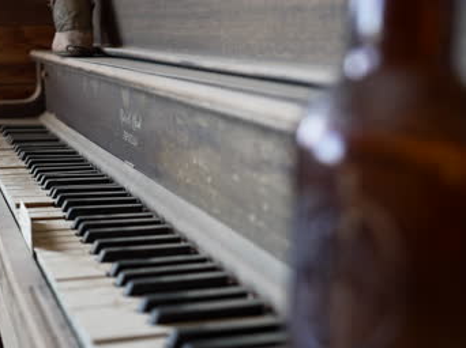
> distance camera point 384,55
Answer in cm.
58.9 cm
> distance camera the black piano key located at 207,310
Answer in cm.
81.0 cm
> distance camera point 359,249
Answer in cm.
59.7 cm
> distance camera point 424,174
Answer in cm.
57.5 cm
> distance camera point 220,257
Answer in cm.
92.1 cm
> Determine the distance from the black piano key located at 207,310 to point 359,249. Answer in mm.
232 mm
